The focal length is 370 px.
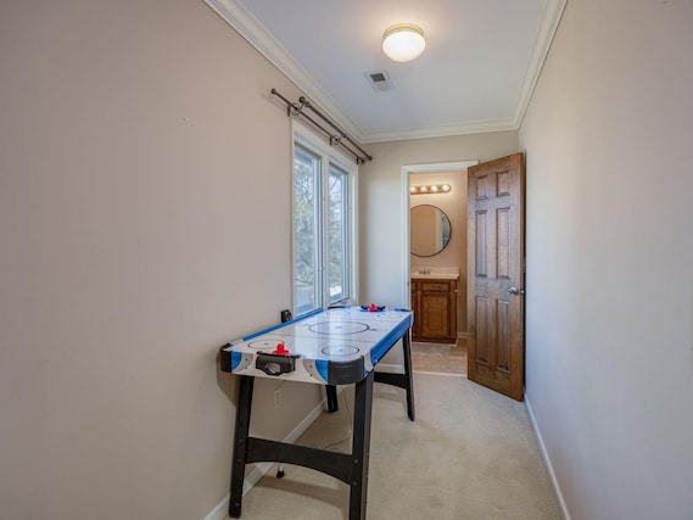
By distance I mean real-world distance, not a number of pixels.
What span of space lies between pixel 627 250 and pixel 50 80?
1727 millimetres

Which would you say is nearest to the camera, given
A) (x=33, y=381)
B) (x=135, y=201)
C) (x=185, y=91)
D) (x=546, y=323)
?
(x=33, y=381)

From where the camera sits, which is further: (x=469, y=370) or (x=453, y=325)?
(x=453, y=325)

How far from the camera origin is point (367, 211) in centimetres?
393

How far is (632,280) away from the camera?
1.01m

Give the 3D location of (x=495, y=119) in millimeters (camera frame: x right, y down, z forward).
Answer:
(1400, -1316, 3461)

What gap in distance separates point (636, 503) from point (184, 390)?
1574 mm

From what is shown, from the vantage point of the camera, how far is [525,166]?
307cm

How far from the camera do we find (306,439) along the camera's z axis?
253cm

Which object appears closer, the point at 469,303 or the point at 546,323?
the point at 546,323

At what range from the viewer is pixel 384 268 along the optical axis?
3.88 m

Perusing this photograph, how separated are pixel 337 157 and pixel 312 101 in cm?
62

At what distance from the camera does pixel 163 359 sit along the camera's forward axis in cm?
147

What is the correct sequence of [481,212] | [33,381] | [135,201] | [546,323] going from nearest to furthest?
[33,381]
[135,201]
[546,323]
[481,212]

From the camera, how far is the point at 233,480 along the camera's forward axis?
5.96 ft

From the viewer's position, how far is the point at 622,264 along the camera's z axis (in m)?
1.08

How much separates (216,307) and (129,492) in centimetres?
76

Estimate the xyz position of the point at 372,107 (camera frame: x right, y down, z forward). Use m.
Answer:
(0.22, -1.30, 3.17)

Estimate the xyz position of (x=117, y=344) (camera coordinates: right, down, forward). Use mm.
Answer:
(-783, 288, 1283)

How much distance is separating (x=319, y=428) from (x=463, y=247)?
3.56 meters

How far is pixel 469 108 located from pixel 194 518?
3381 mm

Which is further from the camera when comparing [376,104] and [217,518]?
[376,104]

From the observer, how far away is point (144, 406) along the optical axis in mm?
1382
